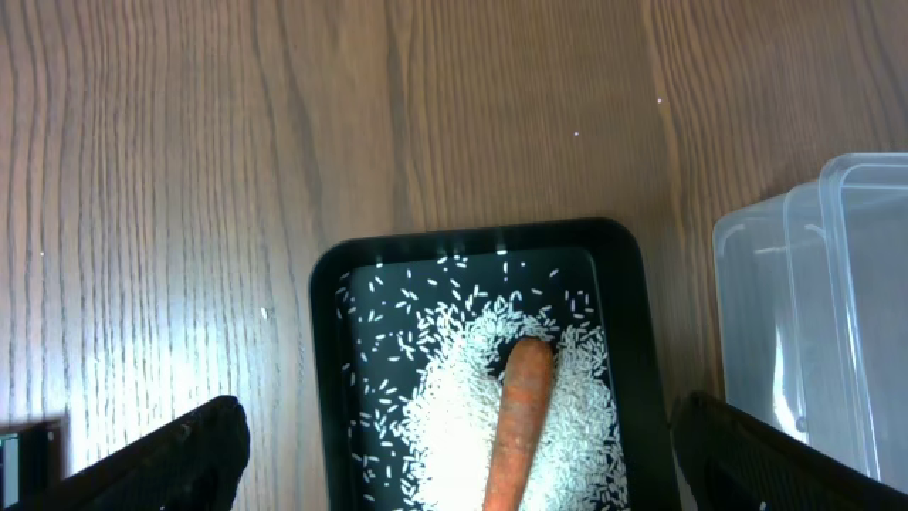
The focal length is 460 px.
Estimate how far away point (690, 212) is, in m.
0.325
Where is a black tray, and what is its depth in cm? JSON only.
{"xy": [590, 243], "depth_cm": 29.5}
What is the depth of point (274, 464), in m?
0.257
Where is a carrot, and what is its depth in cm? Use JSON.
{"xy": [531, 361], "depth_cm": 26.4}
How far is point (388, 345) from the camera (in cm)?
27.4
